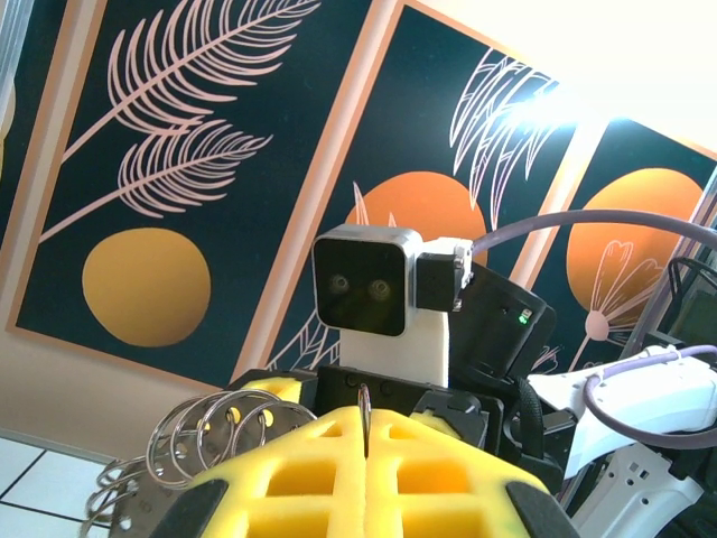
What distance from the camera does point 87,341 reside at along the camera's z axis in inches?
25.19

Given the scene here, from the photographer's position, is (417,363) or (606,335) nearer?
(417,363)

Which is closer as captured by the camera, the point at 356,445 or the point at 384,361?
the point at 356,445

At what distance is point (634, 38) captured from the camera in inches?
25.16

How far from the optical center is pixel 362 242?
181mm

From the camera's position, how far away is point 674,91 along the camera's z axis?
663 mm

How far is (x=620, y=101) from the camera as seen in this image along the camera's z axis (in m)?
0.656

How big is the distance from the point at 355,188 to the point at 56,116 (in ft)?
1.330

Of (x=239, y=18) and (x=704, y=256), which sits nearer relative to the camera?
(x=239, y=18)

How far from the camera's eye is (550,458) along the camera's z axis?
0.908ft

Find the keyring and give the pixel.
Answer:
(364, 406)

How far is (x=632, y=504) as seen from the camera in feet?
1.341

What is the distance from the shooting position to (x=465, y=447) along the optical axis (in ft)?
0.242

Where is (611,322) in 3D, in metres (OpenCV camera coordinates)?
(0.425, 0.085, 0.734)

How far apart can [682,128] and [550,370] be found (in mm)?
430

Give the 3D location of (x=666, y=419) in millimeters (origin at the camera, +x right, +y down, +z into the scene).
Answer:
(247, 118, 349)

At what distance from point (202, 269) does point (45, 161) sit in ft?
0.804

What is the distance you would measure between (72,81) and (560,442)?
0.675m
